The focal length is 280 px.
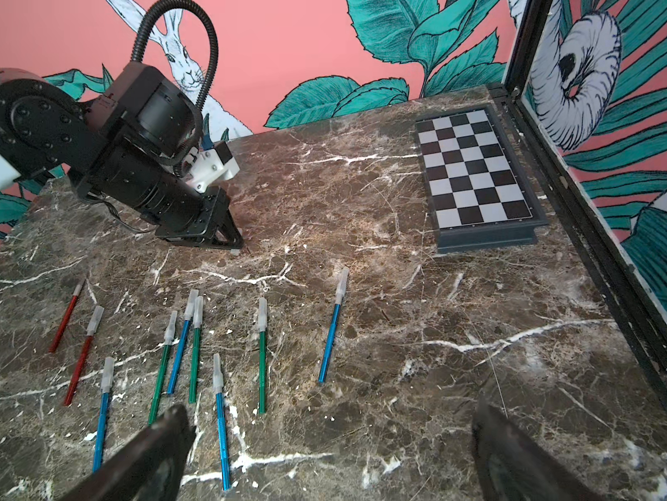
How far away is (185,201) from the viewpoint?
0.335 meters

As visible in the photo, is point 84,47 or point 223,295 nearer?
point 223,295

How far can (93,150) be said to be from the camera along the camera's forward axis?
0.804 feet

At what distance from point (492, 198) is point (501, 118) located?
0.241 meters

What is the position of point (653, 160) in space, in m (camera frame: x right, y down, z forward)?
(0.382, -0.100, 0.346)

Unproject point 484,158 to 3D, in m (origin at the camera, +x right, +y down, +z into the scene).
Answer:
(0.224, -0.127, 0.426)

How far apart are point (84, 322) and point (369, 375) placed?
1.574 ft

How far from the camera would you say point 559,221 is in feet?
1.312

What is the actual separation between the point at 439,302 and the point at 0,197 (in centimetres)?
104.2

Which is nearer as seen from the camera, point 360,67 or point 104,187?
point 104,187

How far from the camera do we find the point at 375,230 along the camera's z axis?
443 millimetres

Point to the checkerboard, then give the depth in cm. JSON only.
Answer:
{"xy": [472, 173], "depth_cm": 41.4}

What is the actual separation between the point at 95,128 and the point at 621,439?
551mm

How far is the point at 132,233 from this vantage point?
55.8 cm

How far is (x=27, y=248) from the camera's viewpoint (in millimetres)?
605

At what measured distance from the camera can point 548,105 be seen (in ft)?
1.744

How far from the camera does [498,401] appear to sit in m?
0.291
